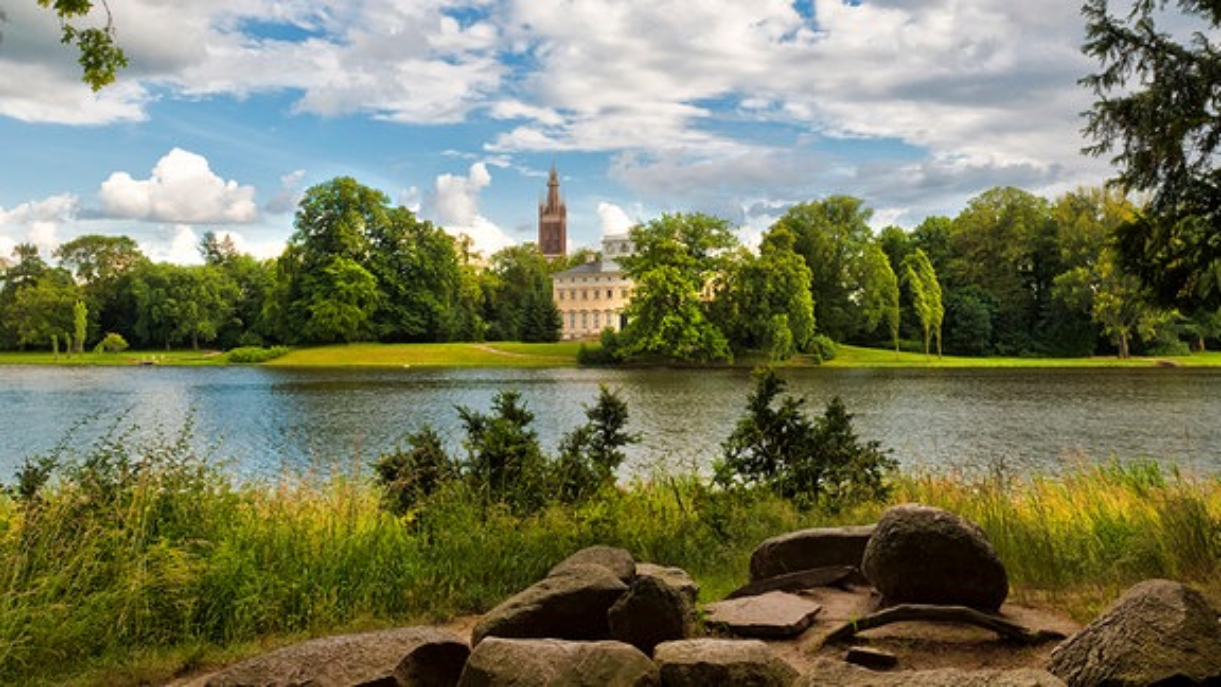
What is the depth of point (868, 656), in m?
4.621
